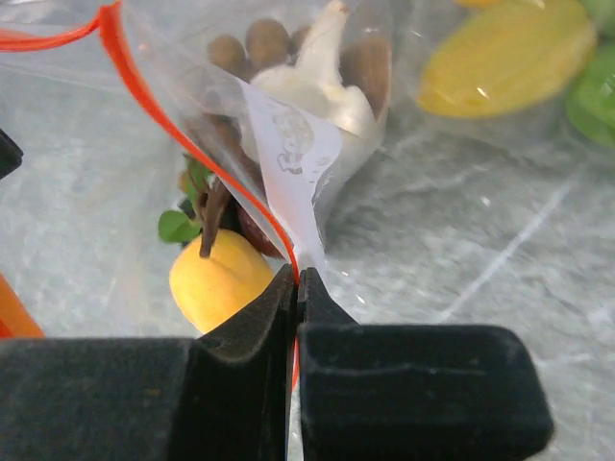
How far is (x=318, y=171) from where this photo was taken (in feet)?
0.58

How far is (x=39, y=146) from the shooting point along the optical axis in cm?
45.2

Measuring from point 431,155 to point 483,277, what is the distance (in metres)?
0.10

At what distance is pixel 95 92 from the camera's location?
404mm

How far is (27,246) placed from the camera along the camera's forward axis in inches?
19.24

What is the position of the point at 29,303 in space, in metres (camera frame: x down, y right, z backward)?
(0.102, -0.386, -0.505)

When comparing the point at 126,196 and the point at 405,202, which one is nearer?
the point at 405,202

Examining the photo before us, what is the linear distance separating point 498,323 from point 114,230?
0.39m

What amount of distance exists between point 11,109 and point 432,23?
1.652 feet

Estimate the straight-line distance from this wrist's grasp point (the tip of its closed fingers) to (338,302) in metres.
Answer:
0.18

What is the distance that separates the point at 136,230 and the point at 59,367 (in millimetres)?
410

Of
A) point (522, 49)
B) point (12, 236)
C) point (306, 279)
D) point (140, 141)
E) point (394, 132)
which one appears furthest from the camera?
point (12, 236)

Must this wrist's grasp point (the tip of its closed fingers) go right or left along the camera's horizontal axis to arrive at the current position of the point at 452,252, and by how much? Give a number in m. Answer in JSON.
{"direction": "right", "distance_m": 0.105}

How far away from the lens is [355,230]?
0.31 metres

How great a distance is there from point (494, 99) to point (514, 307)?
14.8cm

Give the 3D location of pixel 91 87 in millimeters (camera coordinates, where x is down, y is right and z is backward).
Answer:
(-152, -242, -405)

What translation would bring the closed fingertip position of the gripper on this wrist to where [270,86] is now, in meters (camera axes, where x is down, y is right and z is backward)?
(-0.095, -0.021, -0.060)

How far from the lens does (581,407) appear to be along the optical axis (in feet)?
0.85

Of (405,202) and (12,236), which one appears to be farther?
(12,236)

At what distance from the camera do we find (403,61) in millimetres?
276

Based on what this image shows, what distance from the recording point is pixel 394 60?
0.28m

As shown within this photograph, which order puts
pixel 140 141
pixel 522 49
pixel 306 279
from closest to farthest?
pixel 306 279
pixel 522 49
pixel 140 141

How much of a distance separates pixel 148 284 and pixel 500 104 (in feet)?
1.22

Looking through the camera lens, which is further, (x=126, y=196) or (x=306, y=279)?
(x=126, y=196)

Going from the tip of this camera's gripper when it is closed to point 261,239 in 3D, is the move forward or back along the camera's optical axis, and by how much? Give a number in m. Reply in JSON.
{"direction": "forward", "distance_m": 0.110}

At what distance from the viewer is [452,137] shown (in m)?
0.27

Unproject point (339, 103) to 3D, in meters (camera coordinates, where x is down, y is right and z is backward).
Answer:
(-0.067, 0.013, -0.202)
